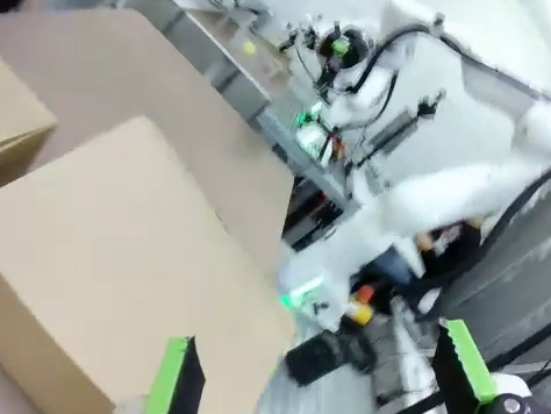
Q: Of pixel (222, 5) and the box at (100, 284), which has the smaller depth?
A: The box at (100, 284) sits closer.
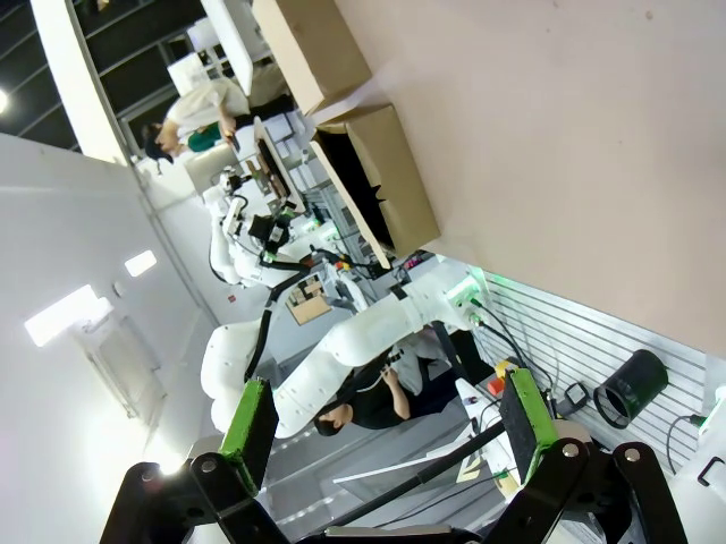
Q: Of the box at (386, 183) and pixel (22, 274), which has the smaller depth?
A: The box at (386, 183) sits closer.
